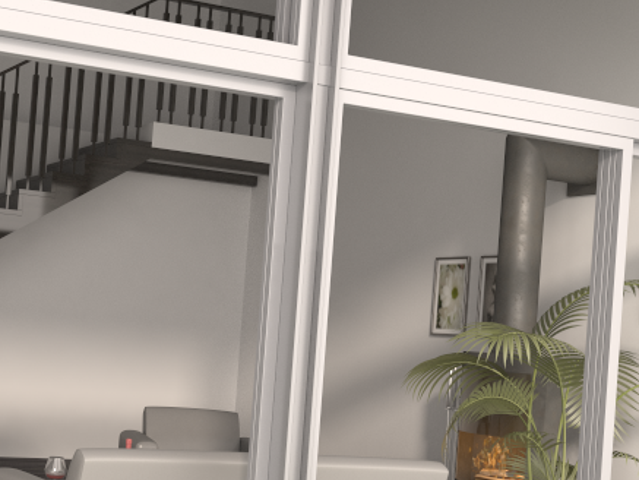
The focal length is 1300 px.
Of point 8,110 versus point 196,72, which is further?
point 8,110

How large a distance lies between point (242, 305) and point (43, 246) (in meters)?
2.09

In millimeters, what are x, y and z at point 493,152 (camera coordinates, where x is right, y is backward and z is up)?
(1218, -9457, 611)

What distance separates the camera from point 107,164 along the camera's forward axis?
10.8m

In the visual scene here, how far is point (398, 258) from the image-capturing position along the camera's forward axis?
1034cm

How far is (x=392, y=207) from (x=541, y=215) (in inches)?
94.7

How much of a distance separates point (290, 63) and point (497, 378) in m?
2.85

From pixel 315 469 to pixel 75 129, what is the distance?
620cm

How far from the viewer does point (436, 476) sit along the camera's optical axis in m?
5.98

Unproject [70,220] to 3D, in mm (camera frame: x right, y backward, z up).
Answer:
(-2258, -11657, 185)

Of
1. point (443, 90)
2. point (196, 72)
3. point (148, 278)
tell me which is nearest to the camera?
point (196, 72)

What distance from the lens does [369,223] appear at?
35.3 ft

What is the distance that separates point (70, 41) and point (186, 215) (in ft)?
25.1

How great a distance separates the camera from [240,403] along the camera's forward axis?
12363 millimetres

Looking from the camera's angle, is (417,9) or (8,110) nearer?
(417,9)

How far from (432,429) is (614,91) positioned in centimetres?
282

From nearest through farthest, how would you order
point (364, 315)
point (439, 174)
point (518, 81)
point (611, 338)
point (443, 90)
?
point (443, 90) < point (611, 338) < point (518, 81) < point (439, 174) < point (364, 315)

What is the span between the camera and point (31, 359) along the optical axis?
11.4m

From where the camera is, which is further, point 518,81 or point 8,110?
point 8,110

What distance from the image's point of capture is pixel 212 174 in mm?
12287

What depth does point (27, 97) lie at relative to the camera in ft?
41.1

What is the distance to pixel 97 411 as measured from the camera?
11720 mm

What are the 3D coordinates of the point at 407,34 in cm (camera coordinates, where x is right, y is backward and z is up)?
(68, -1057, 163)
